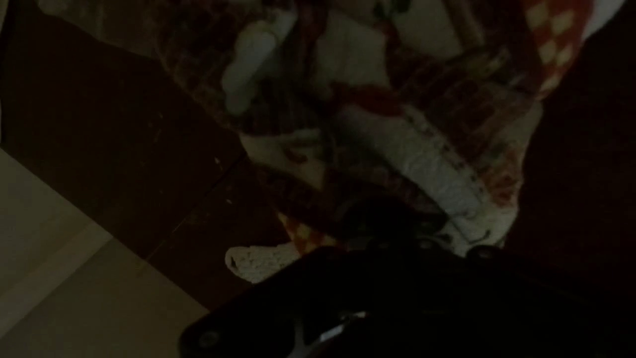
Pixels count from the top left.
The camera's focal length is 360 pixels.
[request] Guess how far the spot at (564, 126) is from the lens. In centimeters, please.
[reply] 15.9
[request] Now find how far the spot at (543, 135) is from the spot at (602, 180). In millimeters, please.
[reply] 34
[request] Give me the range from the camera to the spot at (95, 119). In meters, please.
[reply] 0.292
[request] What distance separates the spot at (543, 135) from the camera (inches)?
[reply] 6.5
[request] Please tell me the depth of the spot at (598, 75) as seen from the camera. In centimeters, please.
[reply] 14.2
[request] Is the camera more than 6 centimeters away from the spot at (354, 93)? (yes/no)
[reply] yes
